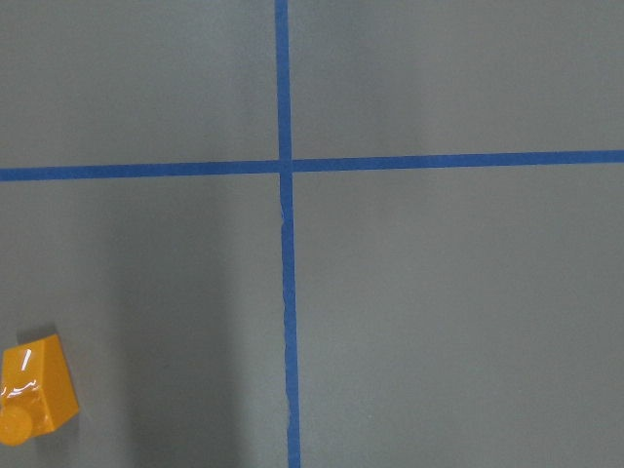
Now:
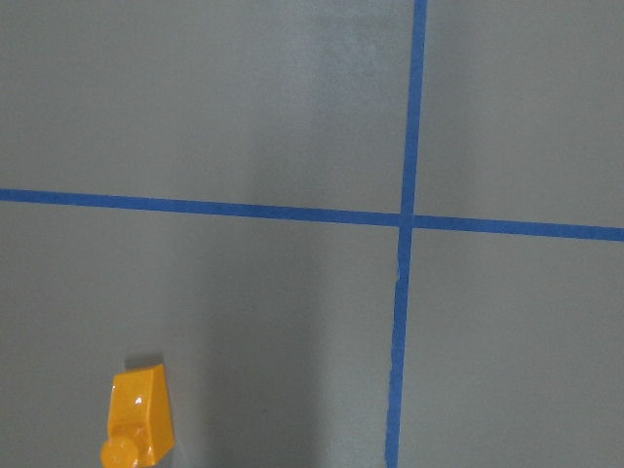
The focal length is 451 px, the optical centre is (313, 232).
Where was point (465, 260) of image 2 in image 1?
[344, 199]
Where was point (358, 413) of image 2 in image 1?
[257, 355]
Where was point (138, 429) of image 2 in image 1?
[34, 398]
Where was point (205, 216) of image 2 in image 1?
[82, 181]
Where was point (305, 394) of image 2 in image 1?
[204, 344]
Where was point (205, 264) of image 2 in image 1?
[88, 229]
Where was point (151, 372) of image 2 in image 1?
[42, 342]
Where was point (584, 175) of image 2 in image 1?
[447, 108]
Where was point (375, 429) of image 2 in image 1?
[275, 368]
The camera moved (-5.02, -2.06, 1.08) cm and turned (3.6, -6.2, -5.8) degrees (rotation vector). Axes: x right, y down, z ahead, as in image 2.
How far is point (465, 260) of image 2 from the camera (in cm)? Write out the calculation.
Match in image 1: (344, 199)
Lens distortion: small
With the camera's turn undone = (344, 199) rotated by (-3.6, 6.2, 5.8) degrees = (395, 233)
Parallax in x = 395 - 465 = -70 px
Pixels from centre = 395 - 313 = 82 px
Depth = (focal length * move right - pixels from centre * move ahead) / parallax = (451 * (-5.02) - 82 * 1.08) / (-70) = (-2264.02 - 88.56) / (-70) = -2352.58 / (-70) = 33.6 cm
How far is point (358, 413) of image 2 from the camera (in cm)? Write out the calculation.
Match in image 1: (257, 355)
Lens distortion: small
With the camera's turn undone = (257, 355) rotated by (-3.6, 6.2, 5.8) degrees = (292, 381)
Parallax in x = 292 - 358 = -66 px
Pixels from centre = 292 - 313 = -21 px
Depth = (focal length * move right - pixels from centre * move ahead) / parallax = (451 * (-5.02) - (-21) * 1.08) / (-66) = (-2264.02 - (-22.68)) / (-66) = -2241.34 / (-66) = 34.0 cm
